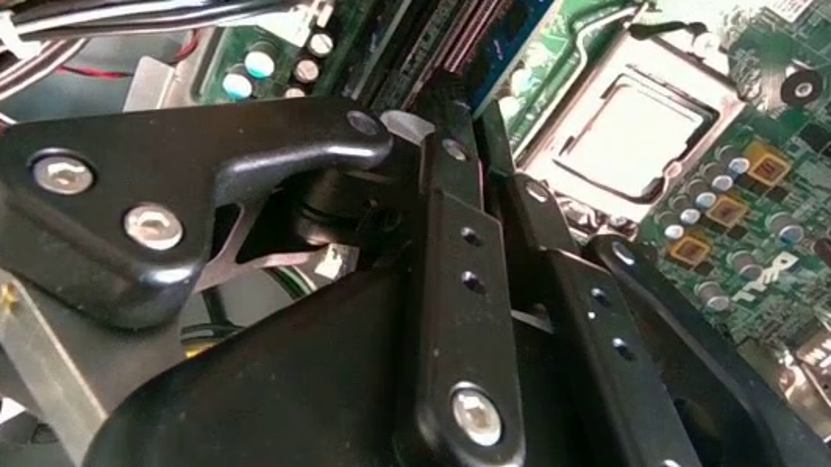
### is the processor socket thinner than 5 inches across
yep

### How far is the processor socket from me, looking through this camera, in inches?
7.3

